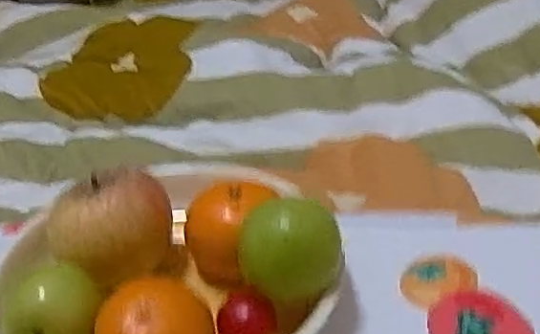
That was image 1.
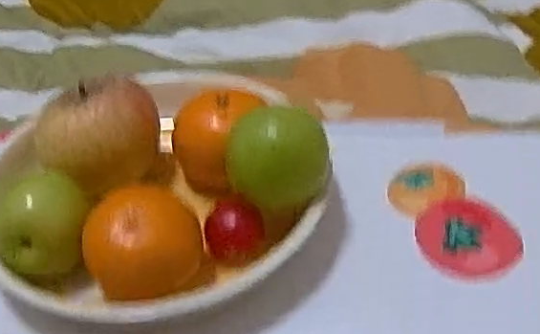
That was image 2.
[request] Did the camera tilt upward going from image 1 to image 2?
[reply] No.
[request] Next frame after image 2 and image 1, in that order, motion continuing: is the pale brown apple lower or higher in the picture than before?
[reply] Lower.
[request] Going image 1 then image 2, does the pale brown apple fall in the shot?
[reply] No.
